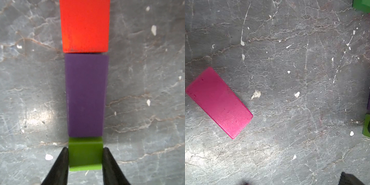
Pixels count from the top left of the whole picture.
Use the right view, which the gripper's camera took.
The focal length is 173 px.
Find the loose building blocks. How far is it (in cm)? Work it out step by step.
Pixel: (219, 102)
Endpoints: (196, 78), (245, 126)
Size in the image = √((245 - 196)² + (126 - 78)²) = 69 px
Actual size ≈ 6.0 cm
Distance from the camera = focal length · actual size / size in the image = 173 · 6.0 / 69 = 15.0 cm
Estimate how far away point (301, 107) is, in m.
0.204
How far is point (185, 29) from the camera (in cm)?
14.7
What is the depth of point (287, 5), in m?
0.182
